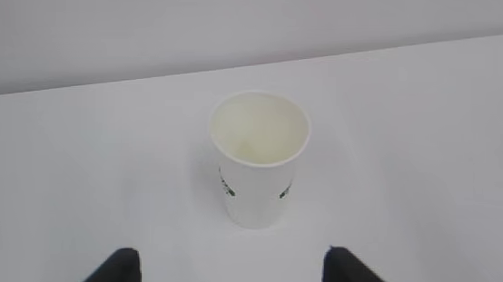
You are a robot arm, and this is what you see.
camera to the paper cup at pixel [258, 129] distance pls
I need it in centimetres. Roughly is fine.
42 cm
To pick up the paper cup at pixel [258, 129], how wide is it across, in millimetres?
67 mm
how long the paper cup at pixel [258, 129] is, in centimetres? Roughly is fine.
12 cm
